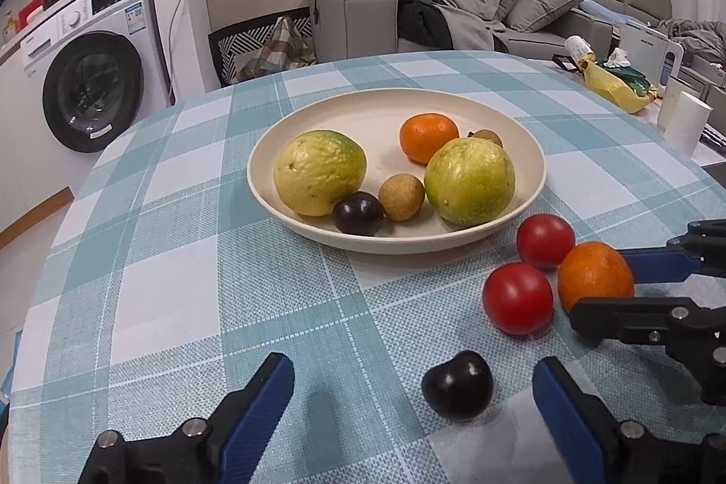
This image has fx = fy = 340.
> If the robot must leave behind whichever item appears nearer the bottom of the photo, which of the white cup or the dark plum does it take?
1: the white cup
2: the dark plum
1
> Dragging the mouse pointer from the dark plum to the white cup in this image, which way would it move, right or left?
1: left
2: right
2
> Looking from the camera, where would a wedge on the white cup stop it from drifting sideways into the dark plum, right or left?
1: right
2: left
2
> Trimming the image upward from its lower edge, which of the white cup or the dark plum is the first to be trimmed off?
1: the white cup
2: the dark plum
2
